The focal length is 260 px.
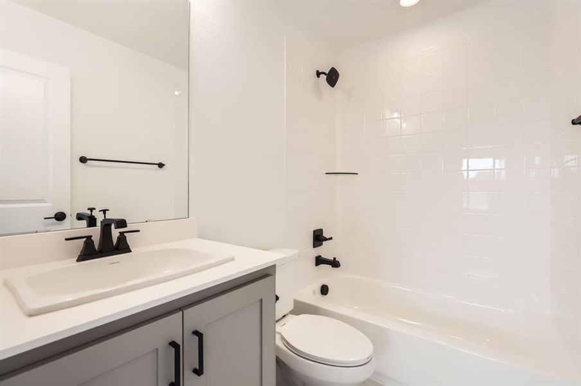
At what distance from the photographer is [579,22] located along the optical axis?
117 centimetres

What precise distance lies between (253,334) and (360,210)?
1.66 meters

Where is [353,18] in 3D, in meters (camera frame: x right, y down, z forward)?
(0.48, -1.34, 1.99)

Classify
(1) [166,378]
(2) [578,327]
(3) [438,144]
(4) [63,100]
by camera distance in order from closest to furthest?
1. (1) [166,378]
2. (4) [63,100]
3. (2) [578,327]
4. (3) [438,144]

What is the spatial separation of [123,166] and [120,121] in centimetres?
19

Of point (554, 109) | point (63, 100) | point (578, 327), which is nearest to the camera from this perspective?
point (63, 100)

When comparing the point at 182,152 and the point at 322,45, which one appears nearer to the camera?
the point at 182,152

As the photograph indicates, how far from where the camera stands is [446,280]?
1955mm

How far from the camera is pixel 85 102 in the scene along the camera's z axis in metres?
1.01

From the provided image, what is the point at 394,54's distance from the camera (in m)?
2.19

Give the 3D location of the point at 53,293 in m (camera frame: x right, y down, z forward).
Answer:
(-0.73, 0.31, 0.79)

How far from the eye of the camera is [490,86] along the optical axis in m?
1.81

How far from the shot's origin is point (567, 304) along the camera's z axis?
1377 mm

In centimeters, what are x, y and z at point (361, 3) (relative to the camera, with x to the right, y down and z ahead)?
(50, -133, 182)

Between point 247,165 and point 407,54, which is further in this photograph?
point 407,54

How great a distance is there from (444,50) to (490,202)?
1184 millimetres

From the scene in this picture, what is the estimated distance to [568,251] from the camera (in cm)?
135

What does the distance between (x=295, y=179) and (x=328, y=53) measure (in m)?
1.30

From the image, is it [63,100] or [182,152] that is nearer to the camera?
[63,100]

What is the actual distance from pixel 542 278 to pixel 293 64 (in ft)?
7.27

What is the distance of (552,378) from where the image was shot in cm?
112

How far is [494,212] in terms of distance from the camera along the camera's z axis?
1.79 m

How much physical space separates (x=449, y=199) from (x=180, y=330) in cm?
197
